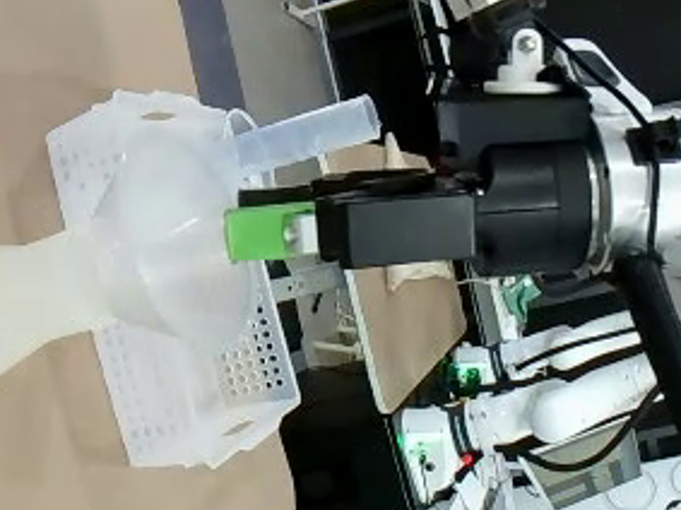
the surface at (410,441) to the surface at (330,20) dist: 11.5 ft.
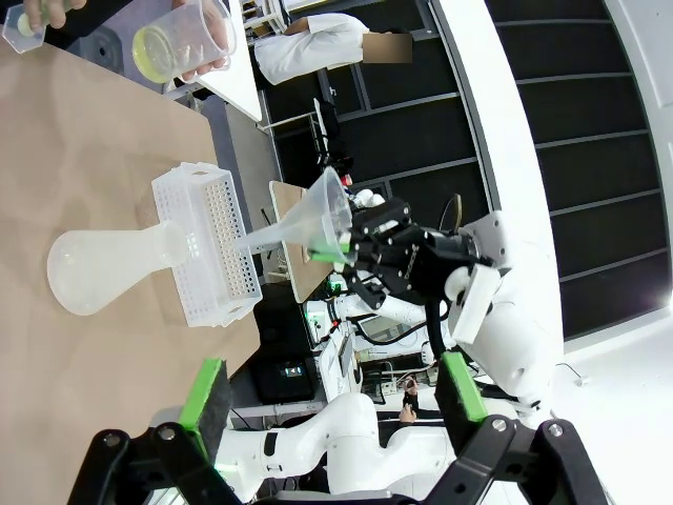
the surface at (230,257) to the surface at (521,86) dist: 14.5 ft.
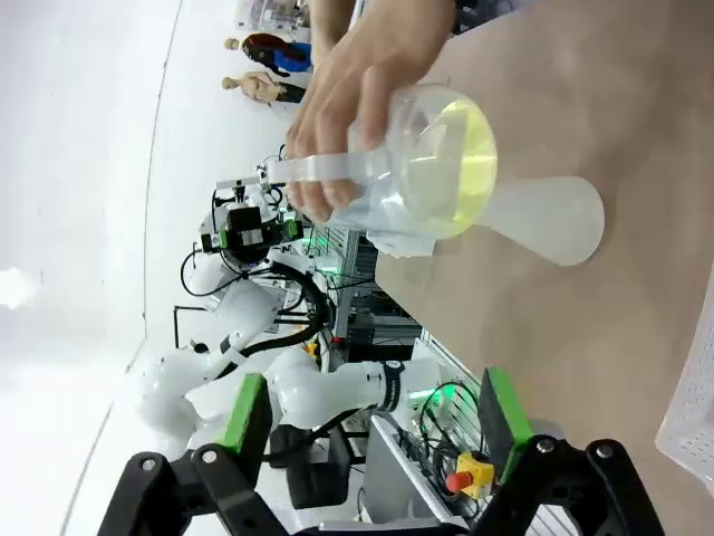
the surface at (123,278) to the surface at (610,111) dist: 16.8 ft.
